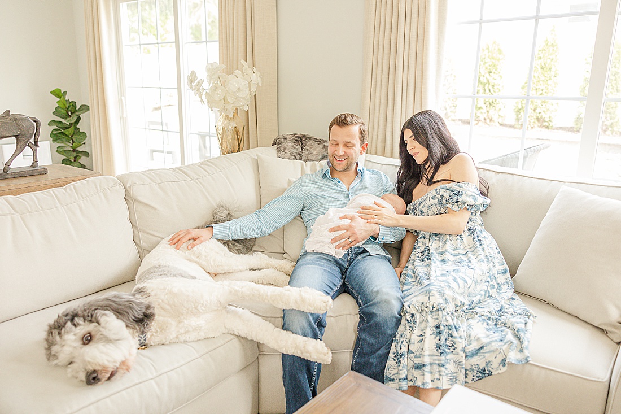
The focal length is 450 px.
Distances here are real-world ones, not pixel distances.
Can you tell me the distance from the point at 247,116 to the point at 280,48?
1.82ft

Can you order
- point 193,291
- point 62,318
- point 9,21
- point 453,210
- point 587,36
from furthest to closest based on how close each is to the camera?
point 9,21 > point 587,36 > point 453,210 > point 193,291 > point 62,318

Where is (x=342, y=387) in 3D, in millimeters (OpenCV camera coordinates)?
(90, 509, 1285)

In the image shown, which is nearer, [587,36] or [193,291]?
[193,291]

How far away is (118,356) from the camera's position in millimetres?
1303

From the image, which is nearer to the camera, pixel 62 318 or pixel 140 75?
pixel 62 318

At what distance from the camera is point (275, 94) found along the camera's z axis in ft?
11.1

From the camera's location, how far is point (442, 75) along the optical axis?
260 centimetres

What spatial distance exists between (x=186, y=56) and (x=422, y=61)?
7.93ft

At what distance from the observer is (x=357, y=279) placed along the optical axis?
187 cm

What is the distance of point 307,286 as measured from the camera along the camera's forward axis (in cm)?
175

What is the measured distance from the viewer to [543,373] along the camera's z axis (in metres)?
1.49

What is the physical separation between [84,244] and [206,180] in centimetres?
65

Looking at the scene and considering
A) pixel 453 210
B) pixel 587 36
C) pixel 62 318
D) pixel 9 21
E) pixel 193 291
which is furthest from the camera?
pixel 9 21

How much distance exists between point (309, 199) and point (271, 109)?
142 centimetres

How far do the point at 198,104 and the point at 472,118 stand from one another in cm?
248

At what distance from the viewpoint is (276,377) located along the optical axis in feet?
5.86

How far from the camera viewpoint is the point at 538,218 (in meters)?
2.03

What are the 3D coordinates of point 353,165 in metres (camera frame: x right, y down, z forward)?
(0.21, -0.20, 2.21)

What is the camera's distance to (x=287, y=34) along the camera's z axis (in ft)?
10.7

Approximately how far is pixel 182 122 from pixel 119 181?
2249 mm

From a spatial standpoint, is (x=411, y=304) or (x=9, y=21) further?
(x=9, y=21)

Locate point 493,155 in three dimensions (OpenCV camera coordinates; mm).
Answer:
(1118, -314, 2777)
